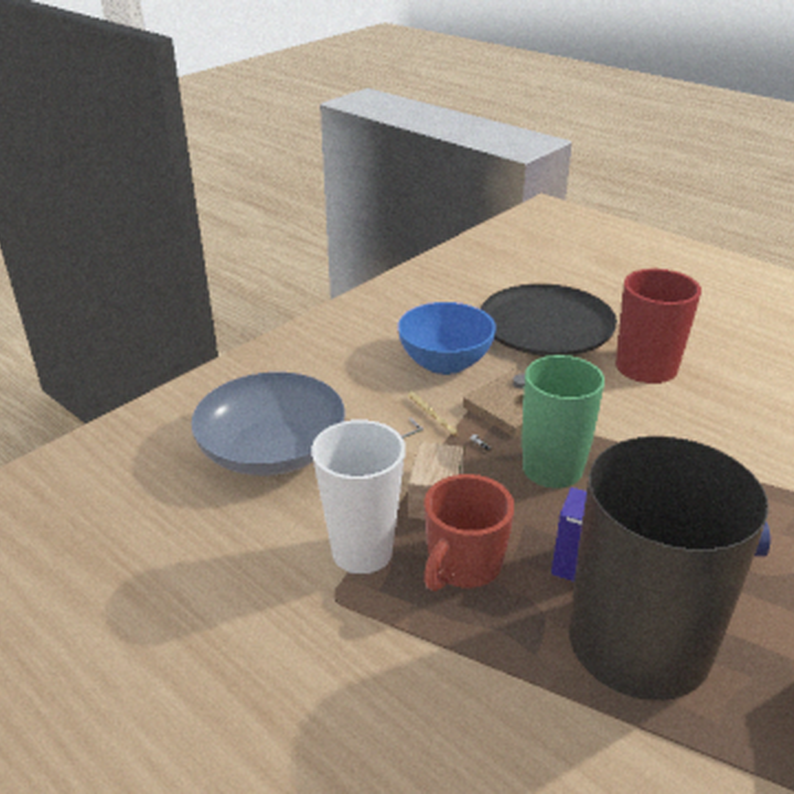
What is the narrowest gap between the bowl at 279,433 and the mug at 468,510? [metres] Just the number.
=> 0.131
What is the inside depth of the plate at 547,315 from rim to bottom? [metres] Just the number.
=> 0.013
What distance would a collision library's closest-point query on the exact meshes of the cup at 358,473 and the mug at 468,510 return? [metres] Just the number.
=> 0.021
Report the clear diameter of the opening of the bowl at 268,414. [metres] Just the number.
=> 0.148
